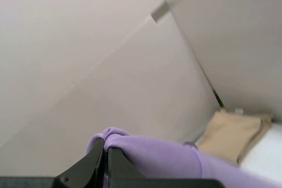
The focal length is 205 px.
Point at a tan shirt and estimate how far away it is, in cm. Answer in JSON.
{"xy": [234, 134], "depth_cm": 78.0}
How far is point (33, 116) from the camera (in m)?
0.71
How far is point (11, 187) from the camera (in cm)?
3.3
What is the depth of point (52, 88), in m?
0.70
